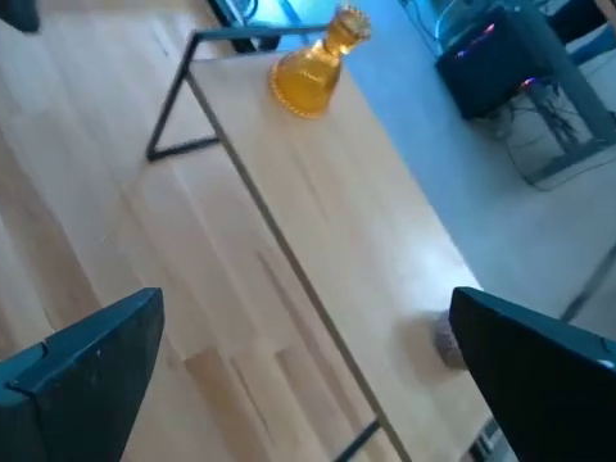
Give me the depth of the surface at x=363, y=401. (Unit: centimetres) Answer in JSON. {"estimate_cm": 49.7}
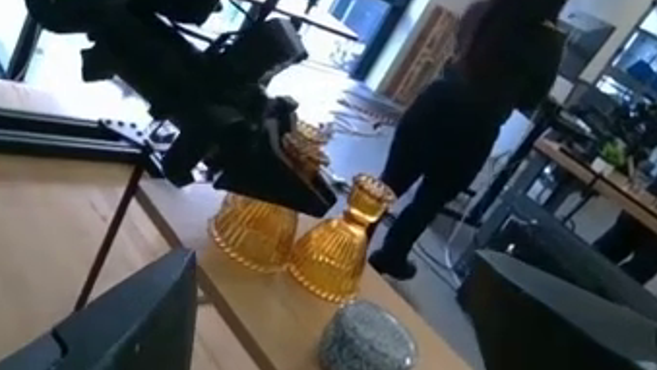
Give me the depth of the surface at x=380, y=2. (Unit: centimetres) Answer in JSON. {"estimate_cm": 526.3}
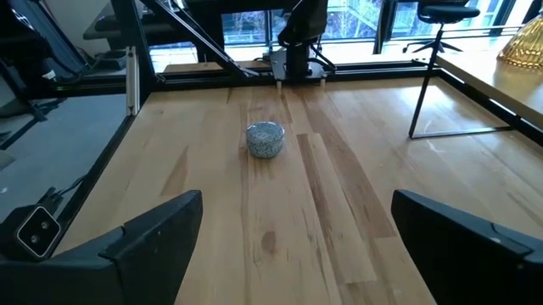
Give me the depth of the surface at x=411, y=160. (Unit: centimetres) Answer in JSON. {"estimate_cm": 43.9}
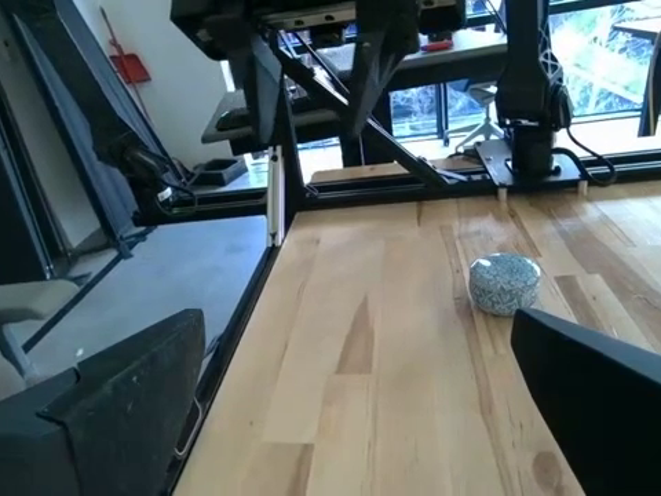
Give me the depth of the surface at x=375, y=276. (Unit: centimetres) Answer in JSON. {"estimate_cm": 51.2}
